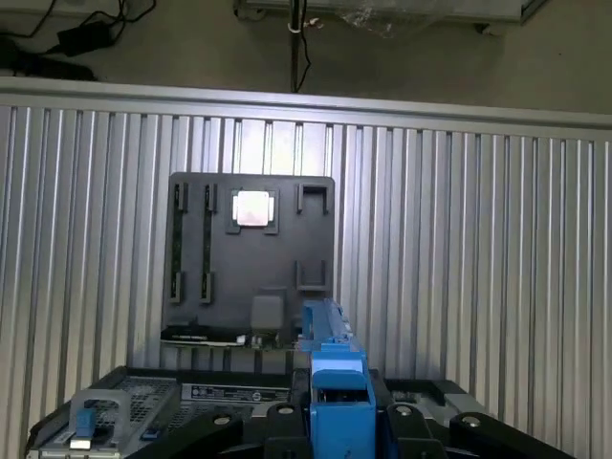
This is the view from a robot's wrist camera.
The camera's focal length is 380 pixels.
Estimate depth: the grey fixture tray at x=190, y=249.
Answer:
18.2 inches.
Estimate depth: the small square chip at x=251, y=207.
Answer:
18.1 inches.
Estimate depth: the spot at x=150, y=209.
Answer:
18.6 inches.
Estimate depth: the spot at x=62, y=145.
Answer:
18.6 inches.
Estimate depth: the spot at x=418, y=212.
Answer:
19.5 inches.
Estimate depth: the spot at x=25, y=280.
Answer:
18.1 inches.
